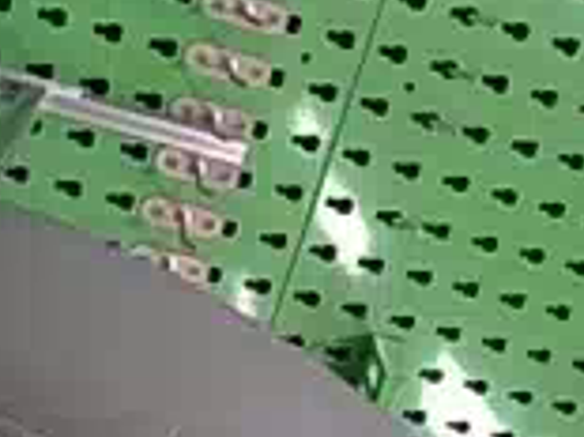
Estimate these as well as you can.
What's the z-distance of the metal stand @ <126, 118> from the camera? Approximately 69.7 centimeters.
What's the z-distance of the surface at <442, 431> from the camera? Approximately 89.0 centimeters.
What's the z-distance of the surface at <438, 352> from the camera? Approximately 85.3 centimeters.
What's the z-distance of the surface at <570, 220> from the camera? Approximately 81.9 centimeters.
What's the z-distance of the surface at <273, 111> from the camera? Approximately 73.5 centimeters.
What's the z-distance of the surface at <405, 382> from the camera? Approximately 85.9 centimeters.
